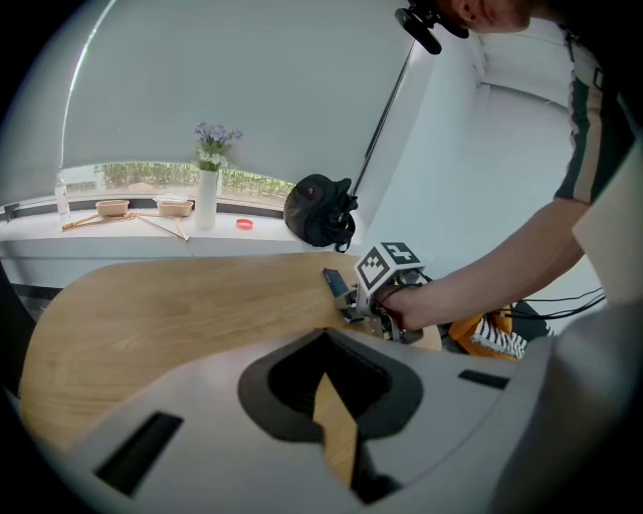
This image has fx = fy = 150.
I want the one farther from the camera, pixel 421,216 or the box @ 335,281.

Pixel 421,216.

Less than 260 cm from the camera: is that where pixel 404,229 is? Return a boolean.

True

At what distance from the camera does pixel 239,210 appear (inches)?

30.8 in.

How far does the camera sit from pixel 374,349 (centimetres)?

7.3 cm.

